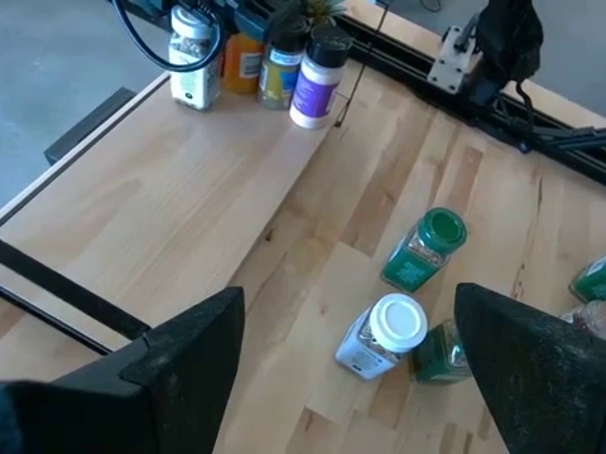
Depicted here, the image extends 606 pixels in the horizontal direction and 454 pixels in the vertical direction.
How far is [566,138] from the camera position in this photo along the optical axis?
619 millimetres

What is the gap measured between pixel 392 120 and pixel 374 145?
0.067 meters

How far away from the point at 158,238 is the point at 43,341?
13.2cm

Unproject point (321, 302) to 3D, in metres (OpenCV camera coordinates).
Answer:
(0.019, 0.080, 0.434)

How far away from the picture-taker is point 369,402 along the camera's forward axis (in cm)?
39.0

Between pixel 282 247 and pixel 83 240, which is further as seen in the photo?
pixel 282 247

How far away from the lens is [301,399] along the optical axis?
0.379 m

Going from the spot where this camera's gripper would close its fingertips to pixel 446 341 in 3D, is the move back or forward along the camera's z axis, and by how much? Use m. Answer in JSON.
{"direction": "forward", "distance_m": 0.243}

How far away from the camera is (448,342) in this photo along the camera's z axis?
348 millimetres

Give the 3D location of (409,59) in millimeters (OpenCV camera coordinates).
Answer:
(176, -275, 670)

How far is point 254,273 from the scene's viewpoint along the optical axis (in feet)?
1.429

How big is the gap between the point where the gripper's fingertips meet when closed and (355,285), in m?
0.349

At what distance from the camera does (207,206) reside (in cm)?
41.2

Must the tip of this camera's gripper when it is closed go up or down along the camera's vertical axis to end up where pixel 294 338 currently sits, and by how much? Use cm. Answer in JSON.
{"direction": "down", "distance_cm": 9.2}

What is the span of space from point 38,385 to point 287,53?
1.457 ft

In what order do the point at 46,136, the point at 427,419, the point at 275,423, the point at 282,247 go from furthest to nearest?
the point at 46,136
the point at 282,247
the point at 427,419
the point at 275,423

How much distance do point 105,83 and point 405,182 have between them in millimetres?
1443

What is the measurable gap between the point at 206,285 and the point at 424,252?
207 mm

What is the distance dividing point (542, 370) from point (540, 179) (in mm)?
635

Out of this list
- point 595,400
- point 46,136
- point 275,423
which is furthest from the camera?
point 46,136

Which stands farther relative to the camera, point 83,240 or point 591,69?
point 591,69

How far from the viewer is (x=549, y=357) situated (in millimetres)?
69

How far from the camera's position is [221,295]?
3.82 inches

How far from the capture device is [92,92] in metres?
1.534

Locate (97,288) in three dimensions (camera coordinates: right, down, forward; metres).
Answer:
(-0.174, 0.052, 0.348)

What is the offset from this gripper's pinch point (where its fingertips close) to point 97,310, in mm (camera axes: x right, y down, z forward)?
(-117, 23, 100)

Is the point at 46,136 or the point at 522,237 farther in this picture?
the point at 46,136
